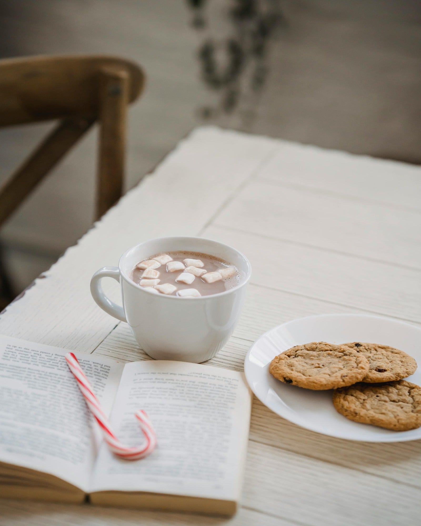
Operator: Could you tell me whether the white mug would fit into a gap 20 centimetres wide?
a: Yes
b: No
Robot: a
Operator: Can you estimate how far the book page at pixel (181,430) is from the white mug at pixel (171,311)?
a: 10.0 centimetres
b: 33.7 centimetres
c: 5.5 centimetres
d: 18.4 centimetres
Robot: a
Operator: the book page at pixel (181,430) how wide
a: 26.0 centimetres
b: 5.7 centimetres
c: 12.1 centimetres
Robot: c
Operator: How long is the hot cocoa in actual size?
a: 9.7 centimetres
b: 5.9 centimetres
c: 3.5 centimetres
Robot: a
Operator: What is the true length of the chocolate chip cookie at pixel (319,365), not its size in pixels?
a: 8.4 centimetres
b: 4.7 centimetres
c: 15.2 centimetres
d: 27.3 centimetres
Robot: a
